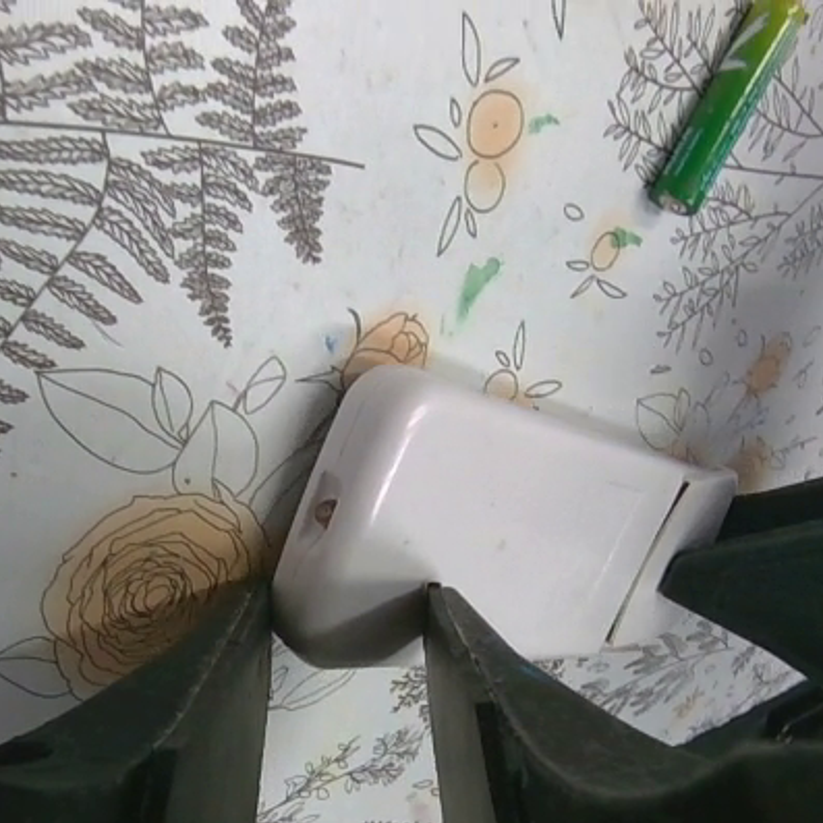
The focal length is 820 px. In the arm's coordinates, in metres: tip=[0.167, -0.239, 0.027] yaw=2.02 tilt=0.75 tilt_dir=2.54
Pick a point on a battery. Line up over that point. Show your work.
Battery: at (761, 42)
Spot straight below the gripper: (349, 603)
Error right in the picture ~ 0.101 m
Error up in the picture ~ 0.090 m
Picture right, in the arm's axes = (cos(yaw), sin(yaw)) = (cos(2.02), sin(2.02)) = (-0.434, 0.901)
Picture up, in the arm's axes = (-sin(yaw), cos(yaw)) = (-0.901, -0.434)
Move = error right * picture right + error up * picture up = 0.101 * (-0.434, 0.901) + 0.090 * (-0.901, -0.434) = (-0.125, 0.052) m
Goal = tip + move = (0.167, -0.239) + (-0.125, 0.052) = (0.042, -0.187) m
Length of the move = sqrt((-0.125)**2 + 0.052**2) = 0.135 m
Lined up already (within 0.02 m)? 0.135 >= 0.02, so no
